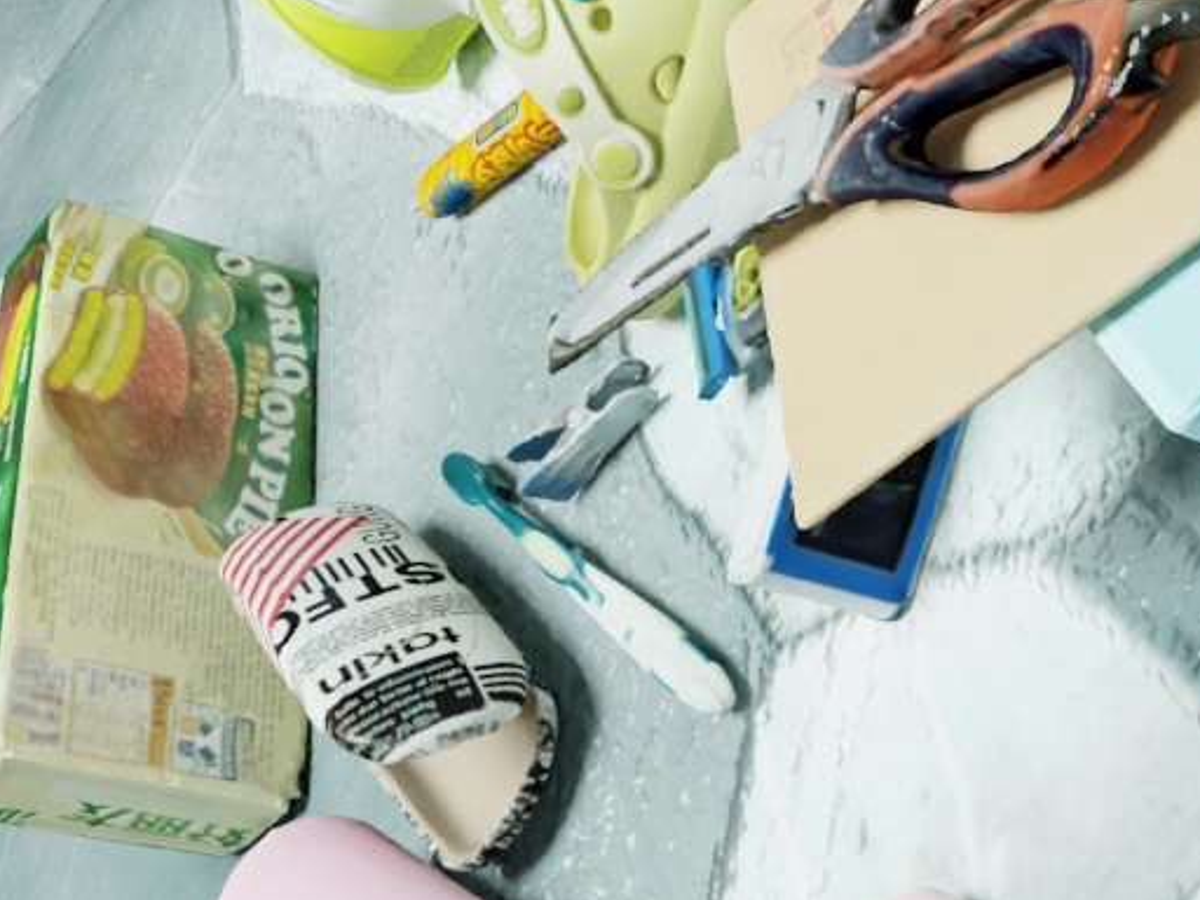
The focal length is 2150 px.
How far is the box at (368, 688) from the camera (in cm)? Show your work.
Edges: (245, 531), (513, 838)
True size ≈ 13.1 cm
Apparent size = sqrt((513 - 245)^2 + (838 - 531)^2) = 408 px
Distance from the camera = focal length * true size / apparent size = 2150 * 13.1 / 408 = 69.0 cm
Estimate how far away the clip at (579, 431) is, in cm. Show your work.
Edges: (512, 486), (652, 373)
True size ≈ 5.7 cm
Apparent size = sqrt((652 - 512)^2 + (486 - 373)^2) = 180 px
Distance from the camera = focal length * true size / apparent size = 2150 * 5.7 / 180 = 68.1 cm
